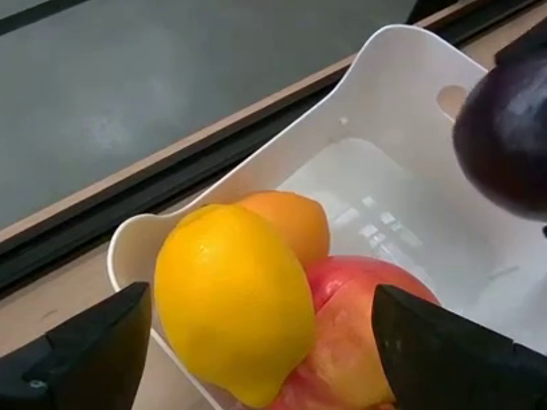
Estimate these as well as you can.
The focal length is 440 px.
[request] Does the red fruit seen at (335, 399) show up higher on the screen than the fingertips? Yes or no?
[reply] No
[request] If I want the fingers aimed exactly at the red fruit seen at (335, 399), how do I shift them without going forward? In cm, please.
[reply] Right: 3.2cm, down: 5.0cm
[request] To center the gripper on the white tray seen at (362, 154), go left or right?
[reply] Right
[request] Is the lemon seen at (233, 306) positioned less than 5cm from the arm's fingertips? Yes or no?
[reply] Yes
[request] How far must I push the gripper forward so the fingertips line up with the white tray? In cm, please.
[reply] 18.3cm
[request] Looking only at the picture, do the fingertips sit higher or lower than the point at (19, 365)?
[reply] Higher
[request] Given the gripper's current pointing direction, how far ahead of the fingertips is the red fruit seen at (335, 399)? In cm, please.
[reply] 2.4cm
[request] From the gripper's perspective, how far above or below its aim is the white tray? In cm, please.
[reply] Up: 0.7cm
